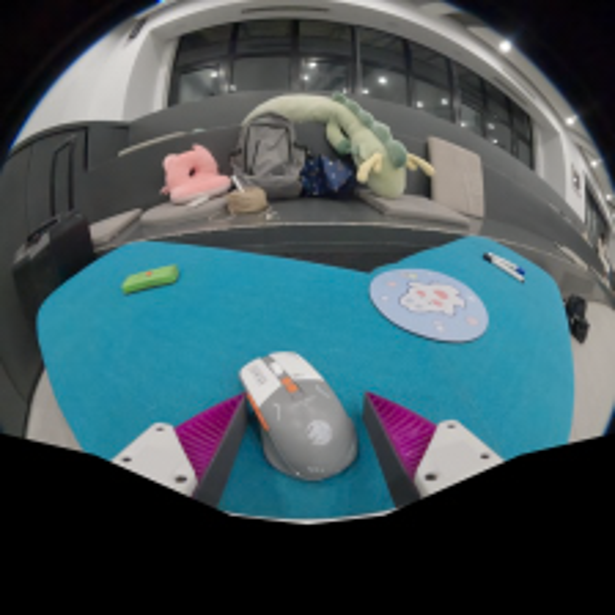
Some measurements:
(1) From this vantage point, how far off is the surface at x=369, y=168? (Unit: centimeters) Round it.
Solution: The surface at x=369, y=168 sits about 80 centimeters away.
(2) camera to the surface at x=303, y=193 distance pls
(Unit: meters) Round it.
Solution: Maybe 1.07 meters.
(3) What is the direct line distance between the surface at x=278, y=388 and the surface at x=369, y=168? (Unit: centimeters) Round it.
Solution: That's roughly 91 centimeters.
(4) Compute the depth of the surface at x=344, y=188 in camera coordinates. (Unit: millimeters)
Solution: Roughly 1078 millimeters.
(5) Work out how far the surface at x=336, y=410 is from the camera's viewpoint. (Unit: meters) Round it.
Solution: I'd say 0.15 meters.
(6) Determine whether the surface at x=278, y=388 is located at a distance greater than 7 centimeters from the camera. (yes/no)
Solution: Yes
